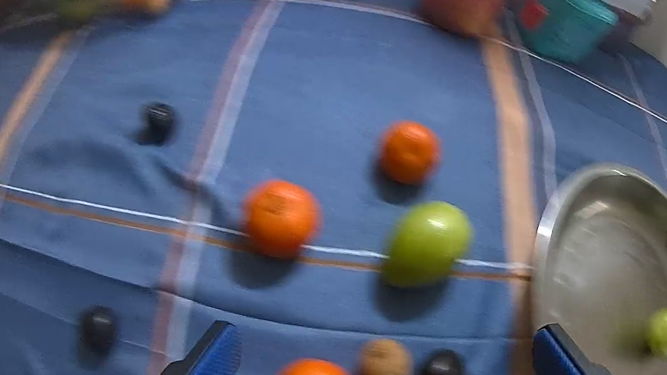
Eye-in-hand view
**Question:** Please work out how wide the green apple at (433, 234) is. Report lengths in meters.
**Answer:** 0.035 meters

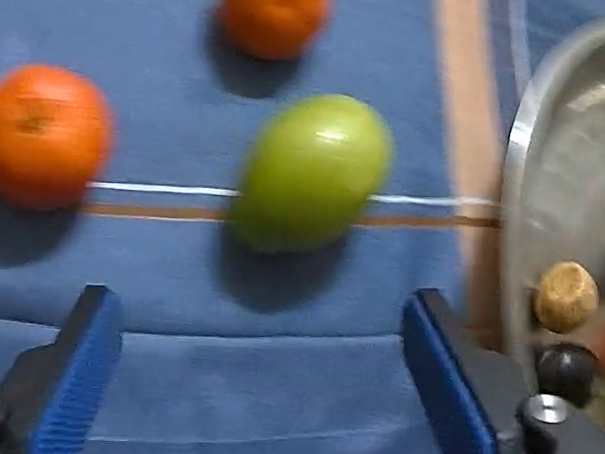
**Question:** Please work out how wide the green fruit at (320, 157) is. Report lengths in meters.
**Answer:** 0.035 meters

